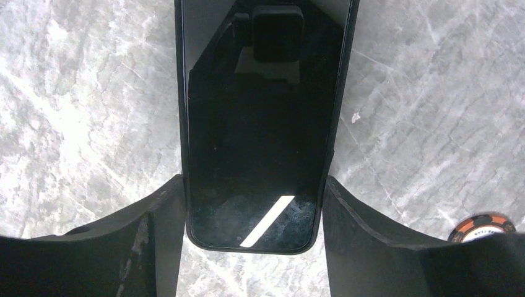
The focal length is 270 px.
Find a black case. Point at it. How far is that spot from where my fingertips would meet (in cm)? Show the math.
Where the fingertips would meet: pixel (256, 181), depth ≈ 14.9 cm
Black case: pixel (260, 111), depth ≈ 12.1 cm
Ahead = object depth − fingertip depth = 12.1 − 14.9 = -2.8 cm
Right of the fingertips ≈ 0.3 cm
Down from the fingertips ≈ -3.5 cm
Straight-line distance = √(ahead² + right² + down²) = √((-2.8)² + 0.3² + (-3.5)²) = 4.5 cm
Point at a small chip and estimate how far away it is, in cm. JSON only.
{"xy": [482, 227], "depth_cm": 16.1}
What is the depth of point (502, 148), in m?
0.144
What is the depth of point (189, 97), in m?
0.120
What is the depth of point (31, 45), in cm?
12.6
